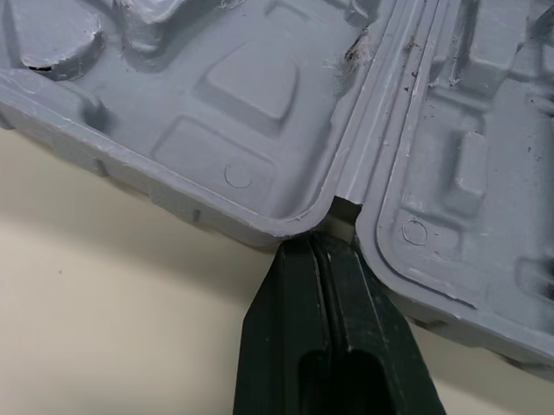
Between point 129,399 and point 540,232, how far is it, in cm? 12.2 cm
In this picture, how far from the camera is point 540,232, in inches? 4.1 in
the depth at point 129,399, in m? 0.077 m
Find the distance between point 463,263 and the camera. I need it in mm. 90 mm
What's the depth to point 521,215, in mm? 106 mm
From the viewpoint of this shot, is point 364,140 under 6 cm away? No
